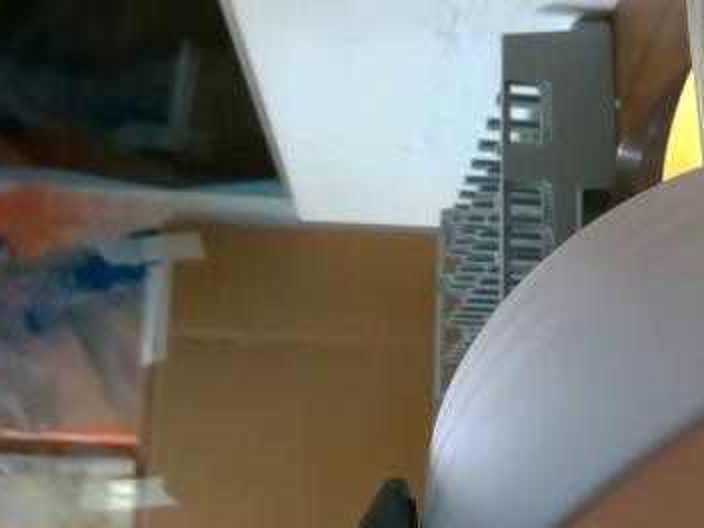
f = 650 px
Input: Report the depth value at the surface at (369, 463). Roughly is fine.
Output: 115 centimeters
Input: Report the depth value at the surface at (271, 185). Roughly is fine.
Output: 126 centimeters
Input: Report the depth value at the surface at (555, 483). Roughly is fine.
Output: 6 centimeters
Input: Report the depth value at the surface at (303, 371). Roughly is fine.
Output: 119 centimeters
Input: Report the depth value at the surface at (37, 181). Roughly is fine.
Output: 126 centimeters
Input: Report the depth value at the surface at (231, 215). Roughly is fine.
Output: 125 centimeters
